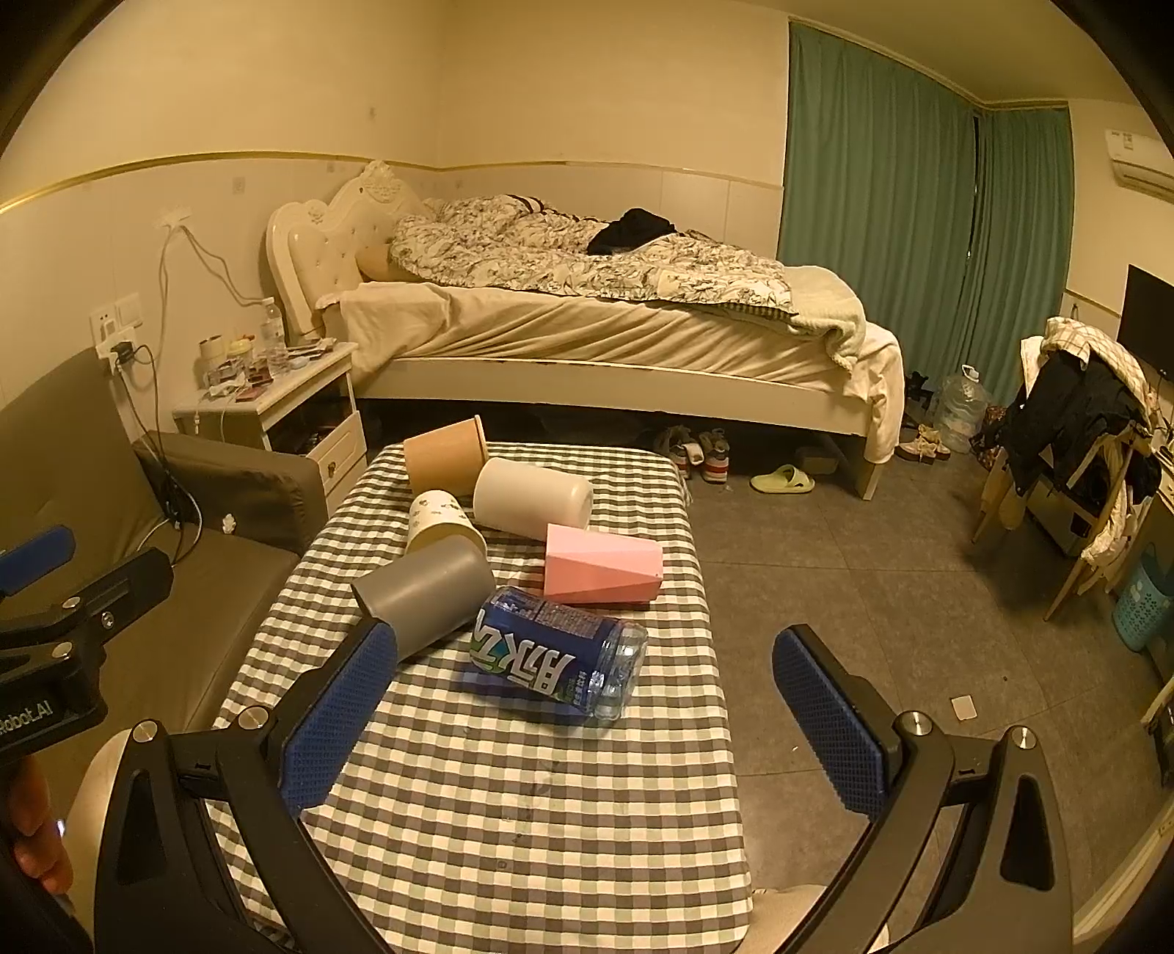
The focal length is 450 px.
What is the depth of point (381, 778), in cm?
23.6
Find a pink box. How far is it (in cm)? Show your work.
Location: (588, 564)
Edge pixels: (546, 562), (662, 569)
Span in the image = √((662 - 546)² + (569 - 562)²) = 116 px
Physical span ≈ 9.4 cm
Distance from the camera = focal length × physical span / span in the image = 450 × 9.4 / 116 = 36.5 cm
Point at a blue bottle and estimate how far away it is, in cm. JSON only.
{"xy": [577, 657], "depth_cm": 26.5}
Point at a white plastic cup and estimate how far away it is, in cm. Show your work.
Location: (515, 498)
Edge pixels: (474, 489), (590, 514)
Span in the image = √((590 - 474)² + (514 - 489)²) = 119 px
Physical span ≈ 11.1 cm
Distance from the camera = focal length × physical span / span in the image = 450 × 11.1 / 119 = 42.0 cm
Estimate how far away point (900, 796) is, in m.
0.05
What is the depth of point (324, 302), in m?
1.22
